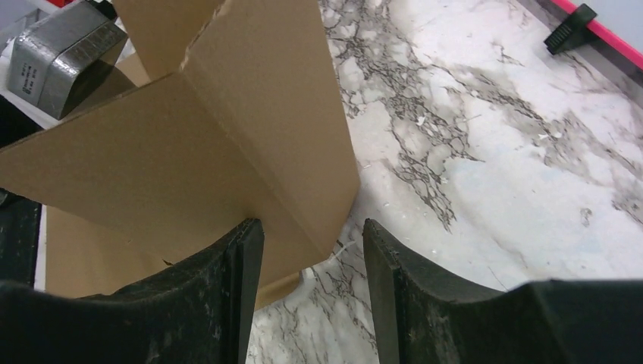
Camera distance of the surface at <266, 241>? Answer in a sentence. The depth is 16.4 centimeters.
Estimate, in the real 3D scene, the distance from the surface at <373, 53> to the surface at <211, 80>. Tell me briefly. About 25.1 centimeters.
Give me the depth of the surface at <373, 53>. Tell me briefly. 30.7 centimeters from the camera.
